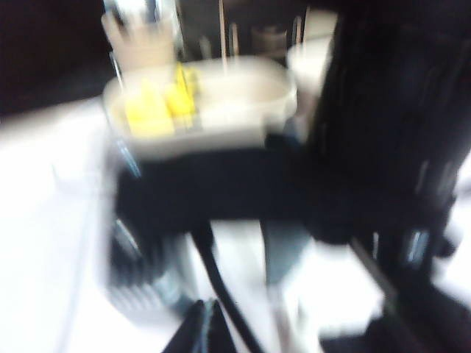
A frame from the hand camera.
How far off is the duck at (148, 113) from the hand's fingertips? 0.244 m
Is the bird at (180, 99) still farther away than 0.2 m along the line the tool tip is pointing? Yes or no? yes
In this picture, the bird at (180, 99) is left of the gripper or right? left
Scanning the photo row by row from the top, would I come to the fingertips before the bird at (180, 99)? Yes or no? no
